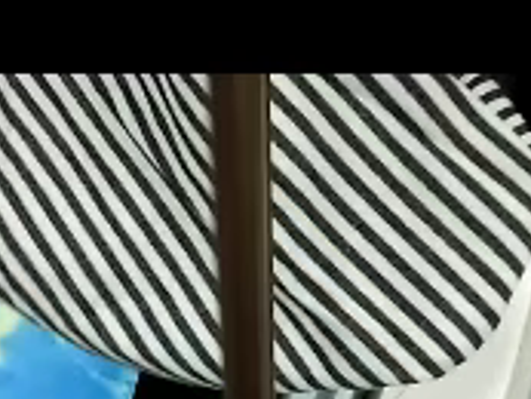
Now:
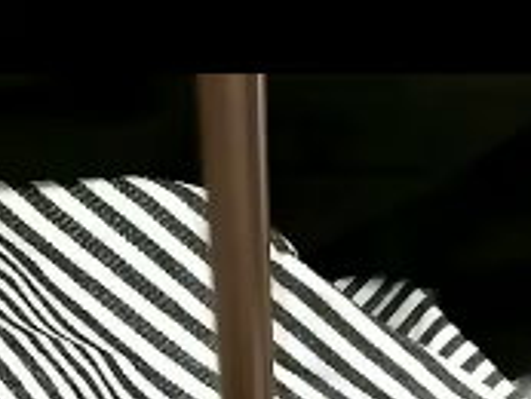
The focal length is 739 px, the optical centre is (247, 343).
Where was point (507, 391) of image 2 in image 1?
[529, 140]
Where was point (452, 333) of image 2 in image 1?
[490, 85]
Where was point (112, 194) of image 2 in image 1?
out of view
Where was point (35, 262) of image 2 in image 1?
out of view
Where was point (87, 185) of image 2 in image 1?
out of view
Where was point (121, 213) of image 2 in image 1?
out of view
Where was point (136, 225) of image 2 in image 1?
out of view
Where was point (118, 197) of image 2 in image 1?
out of view
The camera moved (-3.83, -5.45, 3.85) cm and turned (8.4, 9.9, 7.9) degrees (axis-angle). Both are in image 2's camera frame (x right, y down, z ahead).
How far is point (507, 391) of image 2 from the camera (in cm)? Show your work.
Same point in image 1: (529, 140)
Lens distortion: small
Corrected for the turn = (529, 140) rotated by (-8.4, -9.9, -7.9) degrees = (364, 234)
Shift in y = 234 − 391 = -157 px
Pixels from centre = 234 − 343 = -109 px
Depth = (focal length × move down − pixels from centre × move ahead) ÷ shift = (739 × (-5.45) − (-109) × 3.85) ÷ (-157) = (-4027.55 − (-419.65)) ÷ (-157) = -3607.9 ÷ (-157) = 23.0 cm
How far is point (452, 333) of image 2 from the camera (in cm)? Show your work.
Same point in image 1: (490, 85)
Lens distortion: small
Corrected for the turn = (490, 85) rotated by (-8.4, -9.9, -7.9) degrees = (321, 188)
Shift in y = 188 − 333 = -145 px
Pixels from centre = 188 − 343 = -155 px
Depth = (focal length × move down − pixels from centre × move ahead) ÷ shift = (739 × (-5.45) − (-155) × 3.85) ÷ (-145) = (-4027.55 − (-596.75)) ÷ (-145) = -3430.8 ÷ (-145) = 23.7 cm
